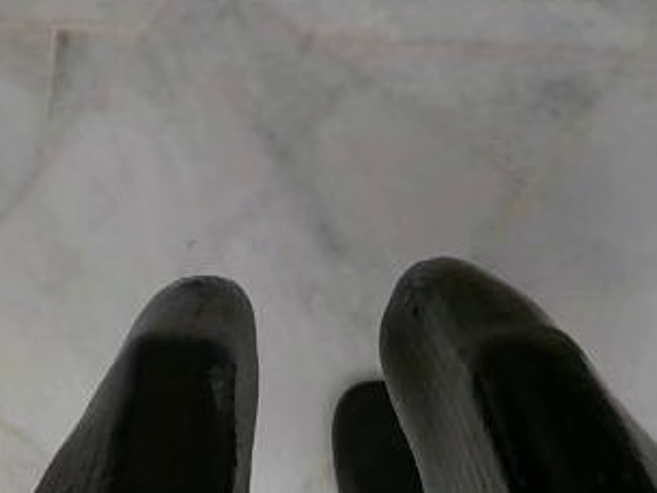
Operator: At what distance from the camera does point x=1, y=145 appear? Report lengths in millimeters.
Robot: 663 millimeters
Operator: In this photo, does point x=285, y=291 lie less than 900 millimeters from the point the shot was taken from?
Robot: yes
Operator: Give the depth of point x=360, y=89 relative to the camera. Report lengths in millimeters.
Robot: 670 millimeters
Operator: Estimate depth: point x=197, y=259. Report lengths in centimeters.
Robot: 65.7 centimeters
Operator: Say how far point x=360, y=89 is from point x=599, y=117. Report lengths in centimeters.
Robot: 17.9 centimeters
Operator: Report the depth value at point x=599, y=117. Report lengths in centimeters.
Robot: 67.1 centimeters
